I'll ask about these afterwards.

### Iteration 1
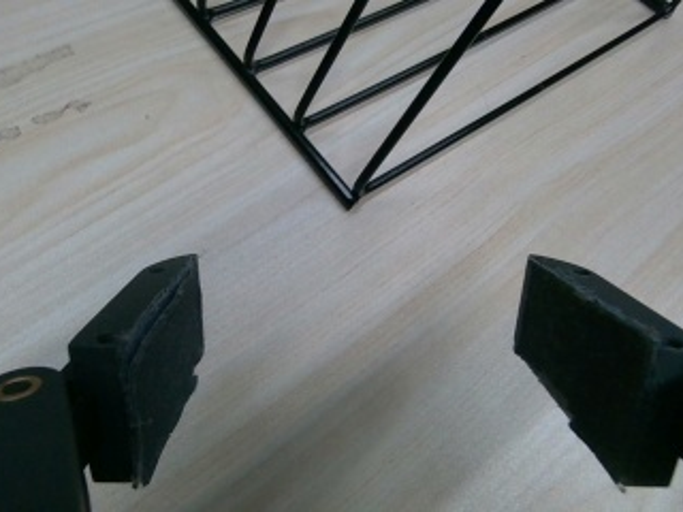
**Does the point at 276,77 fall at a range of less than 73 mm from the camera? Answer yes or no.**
No

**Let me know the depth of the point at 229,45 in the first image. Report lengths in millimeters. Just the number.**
176


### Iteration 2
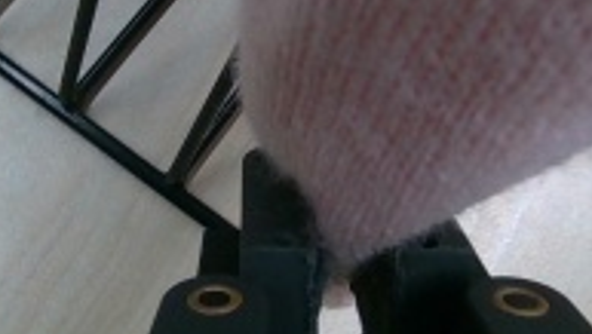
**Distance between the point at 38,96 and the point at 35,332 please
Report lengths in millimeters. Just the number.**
56

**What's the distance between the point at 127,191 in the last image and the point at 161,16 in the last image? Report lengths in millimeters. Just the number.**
46

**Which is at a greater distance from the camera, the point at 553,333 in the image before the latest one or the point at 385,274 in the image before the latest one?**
point at 385,274 in the image before the latest one

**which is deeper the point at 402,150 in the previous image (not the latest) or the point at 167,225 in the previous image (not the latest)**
point at 402,150 in the previous image (not the latest)

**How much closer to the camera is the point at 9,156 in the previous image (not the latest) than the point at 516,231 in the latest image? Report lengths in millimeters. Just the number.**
34

